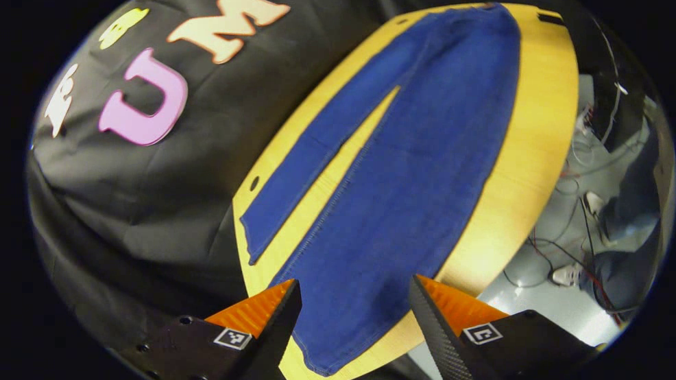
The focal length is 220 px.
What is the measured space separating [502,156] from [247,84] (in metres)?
0.707

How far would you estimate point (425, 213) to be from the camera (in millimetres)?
206

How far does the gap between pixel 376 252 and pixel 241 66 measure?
697 millimetres

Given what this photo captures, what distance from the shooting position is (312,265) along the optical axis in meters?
0.286

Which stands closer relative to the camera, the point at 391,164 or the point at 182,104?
the point at 391,164

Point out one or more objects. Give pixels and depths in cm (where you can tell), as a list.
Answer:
- yellow wooden table (529, 147): 14.6 cm
- pale floor (570, 243)

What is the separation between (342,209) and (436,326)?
0.229 metres

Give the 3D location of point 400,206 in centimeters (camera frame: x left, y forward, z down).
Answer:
(-6.8, 23.2, 2.1)

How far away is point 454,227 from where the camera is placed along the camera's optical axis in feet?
0.576

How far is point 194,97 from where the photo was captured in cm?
50.9

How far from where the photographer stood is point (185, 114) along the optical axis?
20.52 inches

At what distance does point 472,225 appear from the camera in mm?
164

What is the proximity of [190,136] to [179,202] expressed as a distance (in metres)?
0.275

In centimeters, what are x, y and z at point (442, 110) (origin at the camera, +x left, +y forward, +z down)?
(-13.7, 24.9, -12.0)

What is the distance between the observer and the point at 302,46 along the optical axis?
1.974ft

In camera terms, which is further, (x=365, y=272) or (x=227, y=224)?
(x=227, y=224)

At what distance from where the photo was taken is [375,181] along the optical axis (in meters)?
0.279

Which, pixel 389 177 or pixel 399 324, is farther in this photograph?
pixel 389 177
